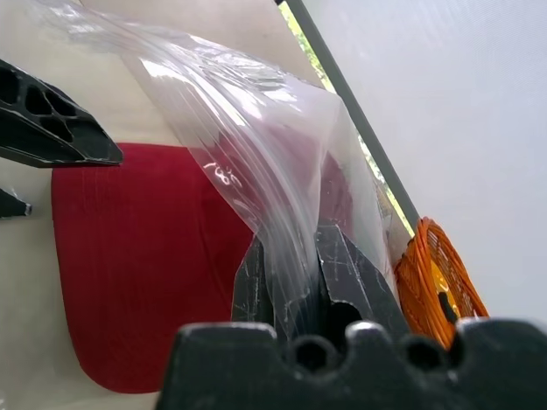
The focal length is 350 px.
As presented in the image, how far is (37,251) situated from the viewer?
180 mm

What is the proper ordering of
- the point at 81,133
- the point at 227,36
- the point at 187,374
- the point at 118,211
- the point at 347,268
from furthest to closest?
the point at 227,36
the point at 118,211
the point at 81,133
the point at 347,268
the point at 187,374

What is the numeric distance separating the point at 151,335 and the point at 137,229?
2.44 inches

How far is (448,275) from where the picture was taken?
1.766 feet

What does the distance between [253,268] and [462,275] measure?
0.558m

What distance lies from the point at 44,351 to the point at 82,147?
4.08 inches

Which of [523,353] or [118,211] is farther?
[118,211]

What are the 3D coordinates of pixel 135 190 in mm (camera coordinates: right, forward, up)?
(-86, 212, 9)

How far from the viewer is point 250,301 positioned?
0.229ft

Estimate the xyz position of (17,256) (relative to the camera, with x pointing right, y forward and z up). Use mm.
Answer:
(-131, 173, -26)

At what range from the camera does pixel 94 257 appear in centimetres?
18.6

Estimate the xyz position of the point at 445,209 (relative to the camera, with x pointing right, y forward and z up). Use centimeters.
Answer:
(33.4, 66.7, -0.8)

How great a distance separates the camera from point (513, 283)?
624 millimetres

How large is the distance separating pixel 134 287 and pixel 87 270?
27 mm

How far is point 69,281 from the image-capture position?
6.94 inches

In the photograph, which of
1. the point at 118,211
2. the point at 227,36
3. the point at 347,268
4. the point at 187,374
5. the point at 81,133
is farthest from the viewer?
the point at 227,36

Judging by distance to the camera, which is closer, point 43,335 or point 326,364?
point 326,364

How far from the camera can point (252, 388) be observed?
0.050 m

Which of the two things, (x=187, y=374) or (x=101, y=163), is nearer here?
(x=187, y=374)

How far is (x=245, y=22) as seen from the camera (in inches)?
15.67

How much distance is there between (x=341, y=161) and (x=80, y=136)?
0.128 meters

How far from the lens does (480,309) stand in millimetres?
517

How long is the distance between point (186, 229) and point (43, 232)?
3.27 inches
